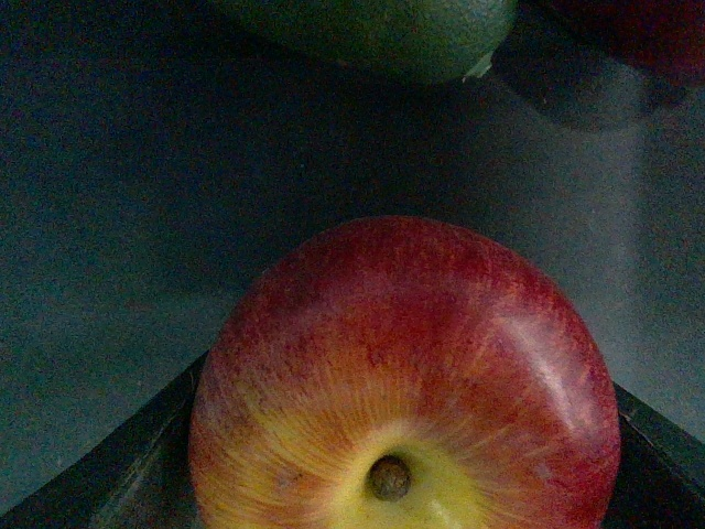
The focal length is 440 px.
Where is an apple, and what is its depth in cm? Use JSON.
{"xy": [407, 374], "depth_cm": 6.0}
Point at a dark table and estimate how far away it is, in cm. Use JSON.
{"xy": [132, 220], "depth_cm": 12.8}
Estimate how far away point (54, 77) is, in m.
0.13
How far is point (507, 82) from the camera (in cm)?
12.5
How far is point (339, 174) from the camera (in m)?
0.13
